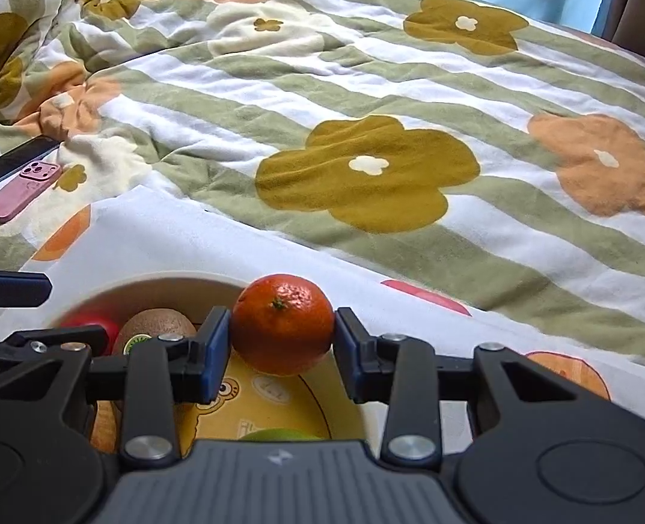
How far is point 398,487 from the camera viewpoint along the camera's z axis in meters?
0.053

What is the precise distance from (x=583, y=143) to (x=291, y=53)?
57.0 centimetres

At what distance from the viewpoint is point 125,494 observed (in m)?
0.047

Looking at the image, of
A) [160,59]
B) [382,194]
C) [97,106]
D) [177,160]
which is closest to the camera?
[382,194]

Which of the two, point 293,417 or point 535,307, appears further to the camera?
point 535,307

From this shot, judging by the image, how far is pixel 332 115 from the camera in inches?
27.43

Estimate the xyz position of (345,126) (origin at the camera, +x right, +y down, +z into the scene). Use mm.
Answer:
(38, -208, 671)

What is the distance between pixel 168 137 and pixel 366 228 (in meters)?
0.361

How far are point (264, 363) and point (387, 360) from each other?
42 millimetres

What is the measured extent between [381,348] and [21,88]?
34.48 inches

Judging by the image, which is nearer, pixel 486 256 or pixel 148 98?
pixel 486 256

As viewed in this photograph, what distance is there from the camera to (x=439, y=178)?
1.915 feet

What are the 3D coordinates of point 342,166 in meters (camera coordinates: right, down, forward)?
(0.028, -0.130, 0.600)

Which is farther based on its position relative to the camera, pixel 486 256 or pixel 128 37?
pixel 128 37

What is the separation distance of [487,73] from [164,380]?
0.854m

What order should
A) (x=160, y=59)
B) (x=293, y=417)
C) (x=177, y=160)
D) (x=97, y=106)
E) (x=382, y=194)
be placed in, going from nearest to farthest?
1. (x=293, y=417)
2. (x=382, y=194)
3. (x=177, y=160)
4. (x=97, y=106)
5. (x=160, y=59)

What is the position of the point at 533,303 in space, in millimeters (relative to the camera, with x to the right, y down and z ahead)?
(248, 54, 484)

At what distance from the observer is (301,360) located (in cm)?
13.3

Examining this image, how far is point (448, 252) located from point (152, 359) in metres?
0.452

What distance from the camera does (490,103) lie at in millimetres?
700

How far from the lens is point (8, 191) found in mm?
570

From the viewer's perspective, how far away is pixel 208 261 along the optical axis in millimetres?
292

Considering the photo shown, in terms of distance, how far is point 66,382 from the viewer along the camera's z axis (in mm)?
71
